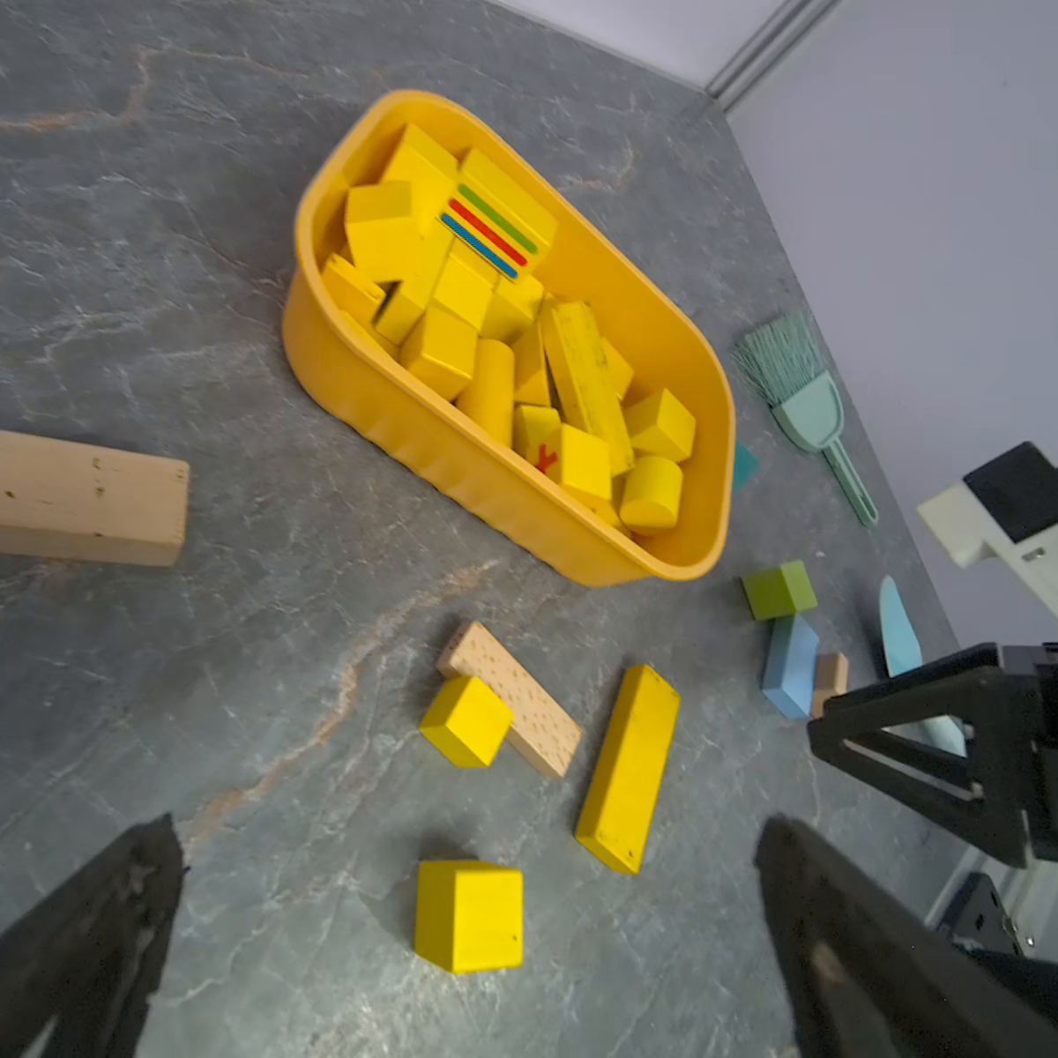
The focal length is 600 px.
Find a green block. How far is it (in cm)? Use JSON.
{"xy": [776, 589], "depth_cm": 39.1}
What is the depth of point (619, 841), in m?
0.276
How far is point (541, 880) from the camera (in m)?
0.266
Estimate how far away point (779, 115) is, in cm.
64.2
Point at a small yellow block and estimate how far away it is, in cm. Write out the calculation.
Position in the image: (617, 813)
Edges: (604, 863), (654, 671)
Apparent size = √((654 − 604)² + (863 − 671)²) = 198 px
True size ≈ 9.3 cm
Distance from the camera = focal length × true size ÷ apparent size = 600 × 9.3 ÷ 198 = 28.2 cm
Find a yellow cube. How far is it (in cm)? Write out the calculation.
Position in the image: (471, 931)
Edges: (416, 917), (523, 917)
Apparent size = 523 − 416 = 107 px
True size ≈ 4.0 cm
Distance from the camera = focal length × true size ÷ apparent size = 600 × 4.0 ÷ 107 = 22.4 cm
